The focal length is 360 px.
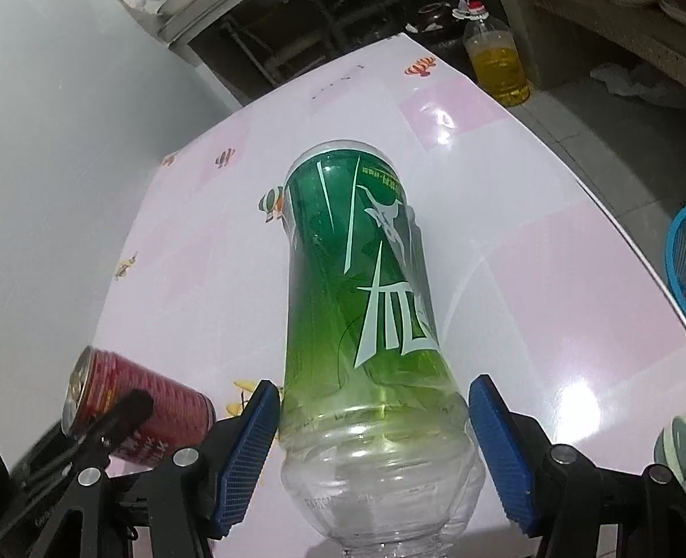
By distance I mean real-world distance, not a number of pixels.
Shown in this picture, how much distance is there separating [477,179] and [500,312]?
0.314ft

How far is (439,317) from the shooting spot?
0.173m

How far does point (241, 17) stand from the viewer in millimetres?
1213

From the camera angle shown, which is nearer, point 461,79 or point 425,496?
point 425,496

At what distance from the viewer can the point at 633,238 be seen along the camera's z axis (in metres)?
0.547

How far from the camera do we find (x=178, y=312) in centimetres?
32.0

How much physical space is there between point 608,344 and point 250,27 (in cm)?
171.1

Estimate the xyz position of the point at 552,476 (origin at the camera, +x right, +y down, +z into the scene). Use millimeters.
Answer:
(45, 43, 59)

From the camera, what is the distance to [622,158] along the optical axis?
639mm

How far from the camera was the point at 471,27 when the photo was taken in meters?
0.806

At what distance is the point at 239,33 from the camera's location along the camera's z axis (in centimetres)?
126.8

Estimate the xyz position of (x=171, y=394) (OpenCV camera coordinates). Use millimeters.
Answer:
(-109, 70, 197)

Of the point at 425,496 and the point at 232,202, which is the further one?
the point at 232,202

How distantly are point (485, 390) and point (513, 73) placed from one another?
3.687 feet

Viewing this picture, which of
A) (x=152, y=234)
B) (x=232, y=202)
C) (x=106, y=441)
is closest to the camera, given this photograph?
(x=106, y=441)

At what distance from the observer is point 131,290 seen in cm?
42.5

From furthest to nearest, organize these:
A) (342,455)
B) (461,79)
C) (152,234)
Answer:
(152,234), (461,79), (342,455)

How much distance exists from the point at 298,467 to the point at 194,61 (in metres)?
1.335

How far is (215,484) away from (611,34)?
86.4 cm

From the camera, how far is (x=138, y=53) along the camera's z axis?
77.1cm

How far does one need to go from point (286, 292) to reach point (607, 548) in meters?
0.239

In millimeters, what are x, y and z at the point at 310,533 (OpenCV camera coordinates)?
(-19, 124, 143)

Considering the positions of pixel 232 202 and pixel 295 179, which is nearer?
pixel 295 179
